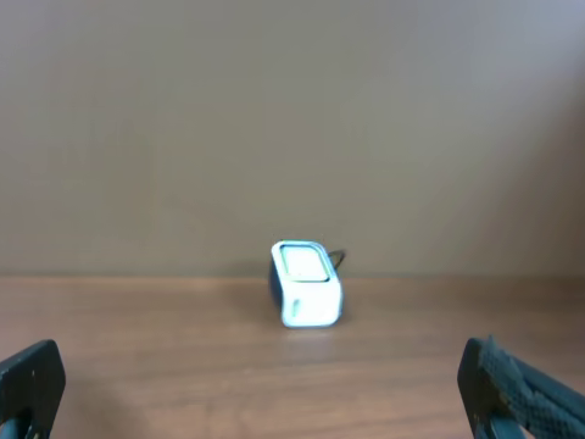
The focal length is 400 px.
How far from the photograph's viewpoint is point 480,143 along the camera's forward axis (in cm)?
75.8

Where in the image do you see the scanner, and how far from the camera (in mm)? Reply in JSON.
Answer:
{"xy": [306, 284], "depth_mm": 585}

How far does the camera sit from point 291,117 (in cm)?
63.4

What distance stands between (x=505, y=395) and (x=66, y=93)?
1.997ft

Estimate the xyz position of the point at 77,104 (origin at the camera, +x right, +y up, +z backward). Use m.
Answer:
(-0.305, 0.163, -0.535)

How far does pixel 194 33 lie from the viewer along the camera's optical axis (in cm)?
54.5

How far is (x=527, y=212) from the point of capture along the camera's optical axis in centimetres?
86.0

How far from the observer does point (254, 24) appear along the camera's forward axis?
565 mm

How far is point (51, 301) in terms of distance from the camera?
0.538 m

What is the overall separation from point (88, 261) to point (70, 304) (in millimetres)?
99

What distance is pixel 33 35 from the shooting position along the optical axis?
0.490m

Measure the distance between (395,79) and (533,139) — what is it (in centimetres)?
32.9

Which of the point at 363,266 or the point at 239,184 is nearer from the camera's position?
the point at 239,184

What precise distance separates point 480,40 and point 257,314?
579 millimetres

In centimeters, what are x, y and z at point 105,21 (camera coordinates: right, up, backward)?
(-25.0, 26.5, -50.8)

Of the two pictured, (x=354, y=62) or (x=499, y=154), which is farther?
(x=499, y=154)

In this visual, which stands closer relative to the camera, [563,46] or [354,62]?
[354,62]

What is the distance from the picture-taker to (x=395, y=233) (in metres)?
0.781
